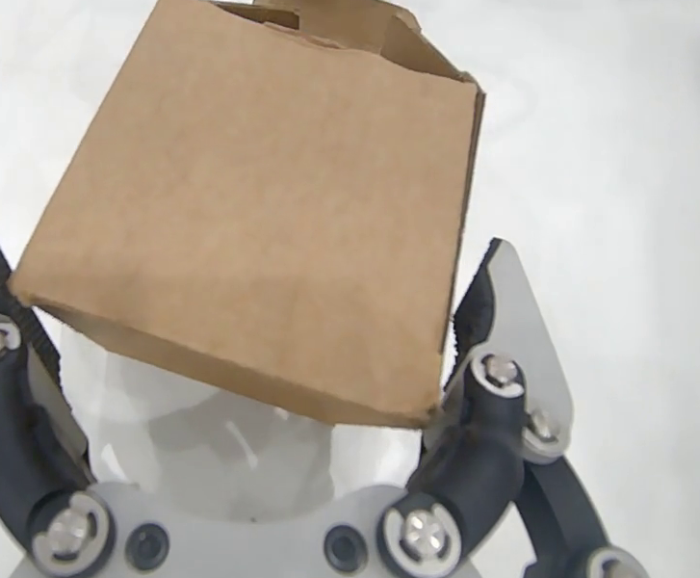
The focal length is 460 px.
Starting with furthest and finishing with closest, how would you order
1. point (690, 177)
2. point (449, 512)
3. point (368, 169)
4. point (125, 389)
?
point (690, 177) → point (125, 389) → point (368, 169) → point (449, 512)

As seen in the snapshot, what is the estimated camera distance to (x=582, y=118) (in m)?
0.230

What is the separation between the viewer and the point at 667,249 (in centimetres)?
21.9

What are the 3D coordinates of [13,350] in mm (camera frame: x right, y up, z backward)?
(-57, -11, -71)

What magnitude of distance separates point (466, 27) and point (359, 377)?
213 millimetres

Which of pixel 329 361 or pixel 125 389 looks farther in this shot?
pixel 125 389

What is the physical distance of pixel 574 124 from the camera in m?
0.227

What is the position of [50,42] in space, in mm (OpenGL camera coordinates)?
(-129, 107, -168)

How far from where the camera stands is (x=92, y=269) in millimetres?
76

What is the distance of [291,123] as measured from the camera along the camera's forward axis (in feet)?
0.310

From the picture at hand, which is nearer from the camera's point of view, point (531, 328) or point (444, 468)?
point (444, 468)

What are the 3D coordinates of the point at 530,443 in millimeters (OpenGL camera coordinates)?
(31, -27, -92)

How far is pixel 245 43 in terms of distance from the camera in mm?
98

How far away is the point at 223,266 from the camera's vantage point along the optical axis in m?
0.082

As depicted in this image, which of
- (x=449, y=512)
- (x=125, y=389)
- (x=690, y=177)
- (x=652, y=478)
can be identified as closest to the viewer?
(x=449, y=512)

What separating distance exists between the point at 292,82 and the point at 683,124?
0.764 feet

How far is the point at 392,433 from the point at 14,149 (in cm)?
17.5

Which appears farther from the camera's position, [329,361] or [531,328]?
[531,328]

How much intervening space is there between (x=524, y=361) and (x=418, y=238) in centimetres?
3.1

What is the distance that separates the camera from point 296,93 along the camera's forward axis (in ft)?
0.318

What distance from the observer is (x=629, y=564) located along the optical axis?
80mm

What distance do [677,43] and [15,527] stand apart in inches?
13.71

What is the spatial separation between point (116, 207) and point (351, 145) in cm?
5.0
